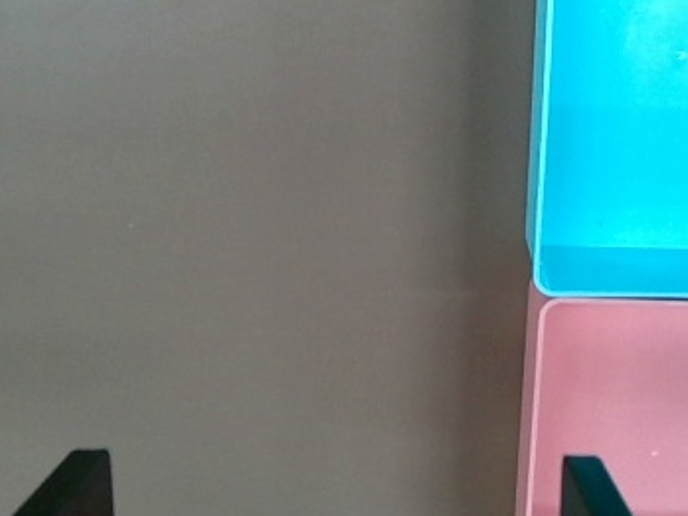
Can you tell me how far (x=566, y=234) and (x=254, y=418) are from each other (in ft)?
0.985

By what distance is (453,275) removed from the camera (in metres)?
0.616

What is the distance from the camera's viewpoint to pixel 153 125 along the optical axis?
605 mm

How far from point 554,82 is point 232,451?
1.330 ft

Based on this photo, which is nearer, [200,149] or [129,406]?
[200,149]

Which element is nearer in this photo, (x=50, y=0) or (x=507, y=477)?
(x=50, y=0)

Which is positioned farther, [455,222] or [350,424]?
[350,424]

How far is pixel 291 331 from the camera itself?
25.16 inches

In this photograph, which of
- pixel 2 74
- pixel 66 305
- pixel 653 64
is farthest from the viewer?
pixel 66 305

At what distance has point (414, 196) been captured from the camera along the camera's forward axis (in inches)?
23.69

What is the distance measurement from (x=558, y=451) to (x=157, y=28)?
472mm

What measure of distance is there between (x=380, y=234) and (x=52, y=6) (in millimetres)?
309

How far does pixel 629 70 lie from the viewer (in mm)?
562

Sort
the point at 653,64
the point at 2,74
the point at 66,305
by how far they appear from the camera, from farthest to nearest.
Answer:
the point at 66,305, the point at 2,74, the point at 653,64

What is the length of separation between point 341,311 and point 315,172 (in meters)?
0.115

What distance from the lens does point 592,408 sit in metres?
0.631

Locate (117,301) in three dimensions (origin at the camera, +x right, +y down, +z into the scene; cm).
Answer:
(-18.4, 3.4, 64.5)

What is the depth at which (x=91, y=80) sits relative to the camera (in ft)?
1.969

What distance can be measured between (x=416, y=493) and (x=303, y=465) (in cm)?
9.9

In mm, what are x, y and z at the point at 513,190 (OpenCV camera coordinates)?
(134, -53, 594)

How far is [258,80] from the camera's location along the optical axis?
0.589 meters

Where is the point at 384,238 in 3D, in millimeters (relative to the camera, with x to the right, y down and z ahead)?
(33, -17, 612)

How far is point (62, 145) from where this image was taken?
0.615m
